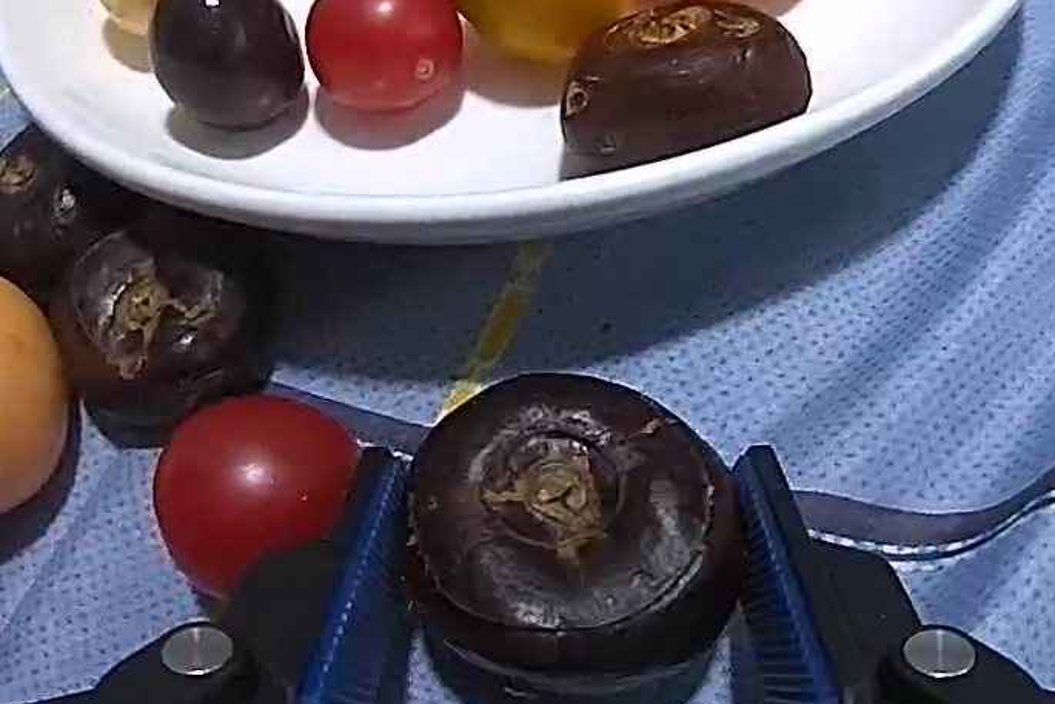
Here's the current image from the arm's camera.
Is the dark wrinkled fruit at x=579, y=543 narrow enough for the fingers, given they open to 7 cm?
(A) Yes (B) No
A
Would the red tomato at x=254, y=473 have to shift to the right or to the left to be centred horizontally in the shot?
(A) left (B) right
B
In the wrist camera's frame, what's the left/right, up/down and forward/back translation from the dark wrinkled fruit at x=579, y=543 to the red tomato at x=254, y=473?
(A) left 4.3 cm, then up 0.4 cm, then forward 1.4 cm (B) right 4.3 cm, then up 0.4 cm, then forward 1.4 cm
A
